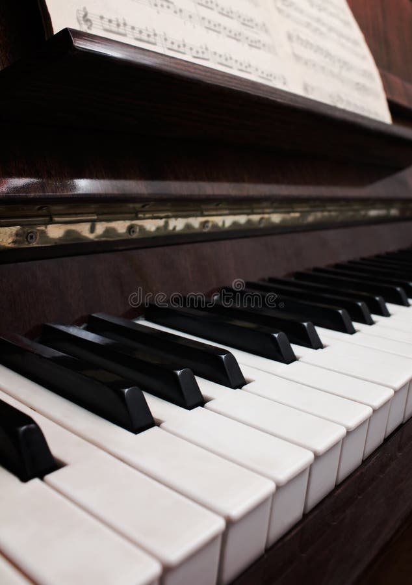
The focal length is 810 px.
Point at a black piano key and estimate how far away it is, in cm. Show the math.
Location: (127, 364)
Endpoints: (43, 327), (203, 398)
Span in the image = sqrt((203 - 43)^2 + (398 - 327)^2) = 175 px
Actual span: about 8.2 cm
Depth = focal length * actual span / span in the image = 810 * 8.2 / 175 = 38.0 cm
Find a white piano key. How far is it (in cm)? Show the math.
Location: (320, 383)
Endpoints: (139, 318), (388, 412)
Span in the image = sqrt((388 - 139)^2 + (412 - 318)^2) = 266 px
Actual span: about 12.8 cm
Depth = focal length * actual span / span in the image = 810 * 12.8 / 266 = 39.0 cm
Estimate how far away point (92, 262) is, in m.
0.46
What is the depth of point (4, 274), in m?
0.41
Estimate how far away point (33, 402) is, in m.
0.35
